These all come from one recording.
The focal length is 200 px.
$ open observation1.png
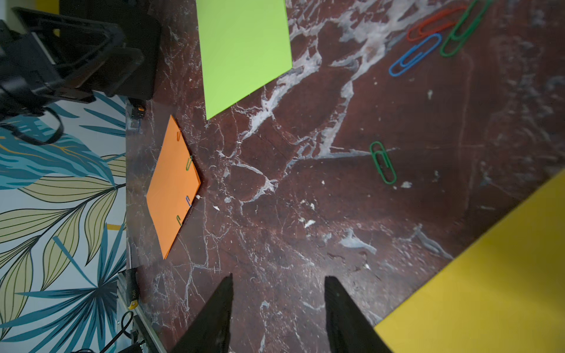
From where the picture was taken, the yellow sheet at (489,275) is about 10.1 centimeters away.
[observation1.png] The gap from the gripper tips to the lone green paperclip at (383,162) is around 9.9 centimeters.
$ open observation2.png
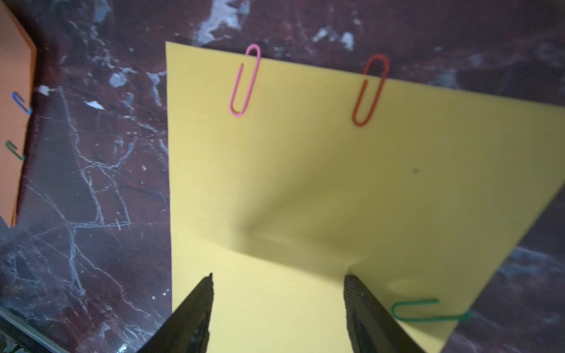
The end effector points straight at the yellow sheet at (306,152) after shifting 1.2 centimeters right and 5.7 centimeters up.
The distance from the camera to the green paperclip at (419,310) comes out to 8.7 centimeters.
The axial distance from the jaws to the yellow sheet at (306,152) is 1.8 centimeters.
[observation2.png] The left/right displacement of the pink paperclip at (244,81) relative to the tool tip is 1.5 centimeters left.
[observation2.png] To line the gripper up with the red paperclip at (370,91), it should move 3.3 centimeters right and 8.0 centimeters up.
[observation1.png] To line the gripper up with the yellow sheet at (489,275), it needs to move 10.8 centimeters right.
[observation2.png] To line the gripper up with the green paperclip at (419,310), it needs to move 6.2 centimeters right.
